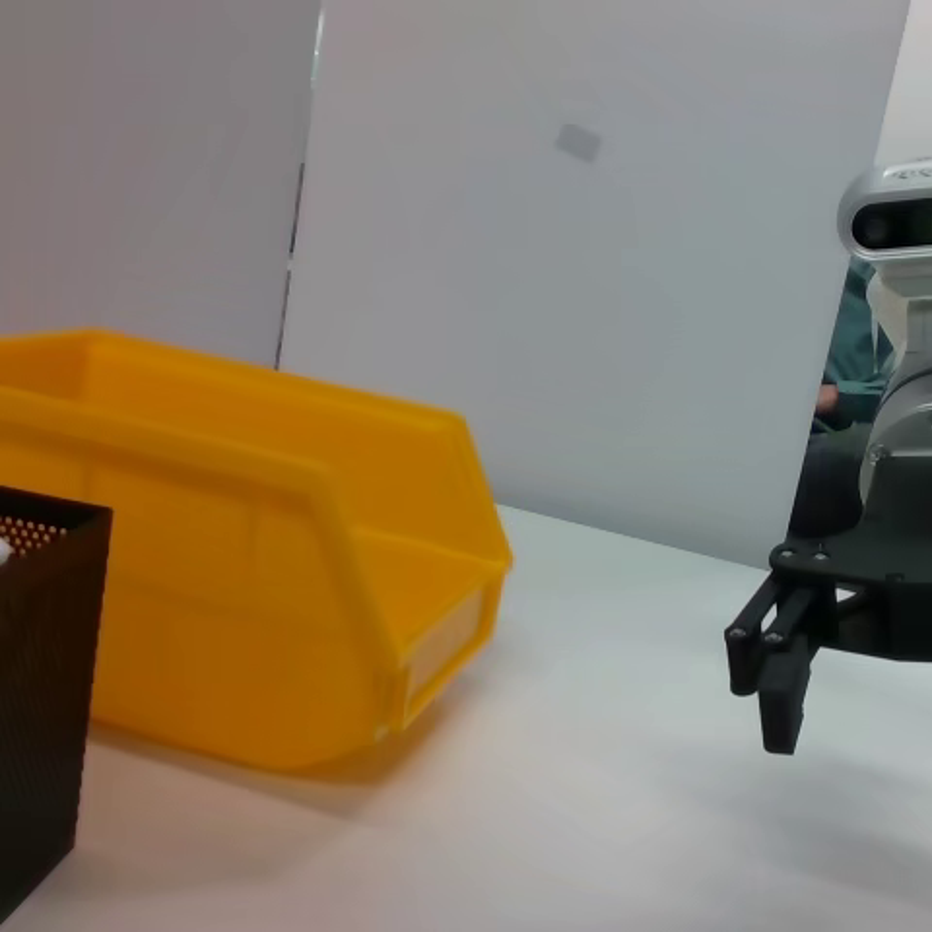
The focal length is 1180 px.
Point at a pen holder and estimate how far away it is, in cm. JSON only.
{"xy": [35, 680], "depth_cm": 31.4}
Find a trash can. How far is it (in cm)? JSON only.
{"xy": [235, 564], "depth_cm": 41.0}
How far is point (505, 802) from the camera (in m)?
0.45
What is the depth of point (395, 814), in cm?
42.3
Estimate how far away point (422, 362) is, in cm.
89.9
